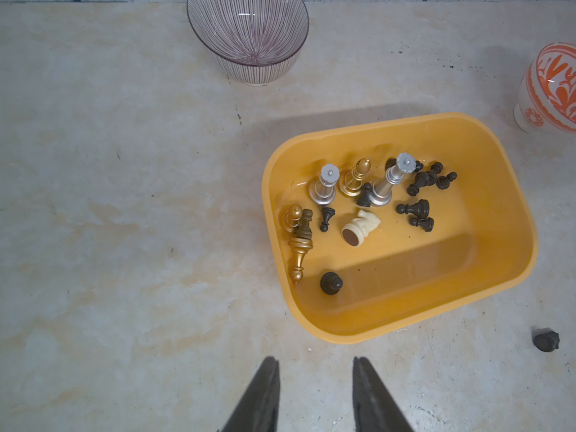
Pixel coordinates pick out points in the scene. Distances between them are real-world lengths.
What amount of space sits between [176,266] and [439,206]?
11.42 inches

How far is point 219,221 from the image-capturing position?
248 millimetres

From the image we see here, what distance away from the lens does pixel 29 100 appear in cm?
26.2

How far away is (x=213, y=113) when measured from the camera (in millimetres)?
278

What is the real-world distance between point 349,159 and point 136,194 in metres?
0.211

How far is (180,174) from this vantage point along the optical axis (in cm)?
25.7

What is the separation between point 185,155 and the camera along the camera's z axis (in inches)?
10.34

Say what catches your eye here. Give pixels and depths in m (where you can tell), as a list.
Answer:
- cream knight (361, 225): 0.242 m
- orange-and-white patterned bowl (568, 89): 0.303 m
- ribbed glass bowl (251, 40)

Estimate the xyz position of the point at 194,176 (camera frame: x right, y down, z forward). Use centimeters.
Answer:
(-9.4, -3.7, 25.8)

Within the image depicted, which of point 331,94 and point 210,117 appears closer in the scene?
point 210,117

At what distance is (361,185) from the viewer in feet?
0.839

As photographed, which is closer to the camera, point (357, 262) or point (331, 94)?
point (357, 262)

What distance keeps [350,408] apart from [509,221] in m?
0.228

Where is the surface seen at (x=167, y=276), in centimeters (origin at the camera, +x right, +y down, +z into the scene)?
(-11.0, 5.3, 23.1)

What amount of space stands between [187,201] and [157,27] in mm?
203

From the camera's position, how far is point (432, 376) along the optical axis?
0.225m

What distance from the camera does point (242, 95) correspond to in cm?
28.8

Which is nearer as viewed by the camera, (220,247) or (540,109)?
(220,247)
